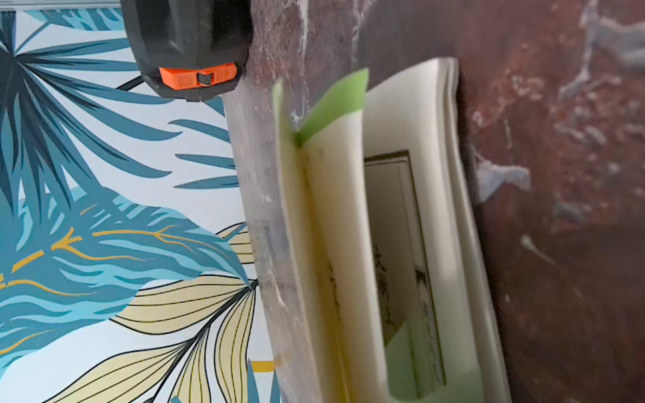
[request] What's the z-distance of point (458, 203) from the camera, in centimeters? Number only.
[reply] 9.8
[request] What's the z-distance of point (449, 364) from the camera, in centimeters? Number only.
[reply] 10.2
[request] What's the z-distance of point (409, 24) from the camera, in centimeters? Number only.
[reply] 11.3
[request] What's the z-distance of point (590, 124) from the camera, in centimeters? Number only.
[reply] 6.2
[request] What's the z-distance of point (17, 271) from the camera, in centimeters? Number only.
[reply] 72.9
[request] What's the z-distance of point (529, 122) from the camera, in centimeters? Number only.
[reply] 7.5
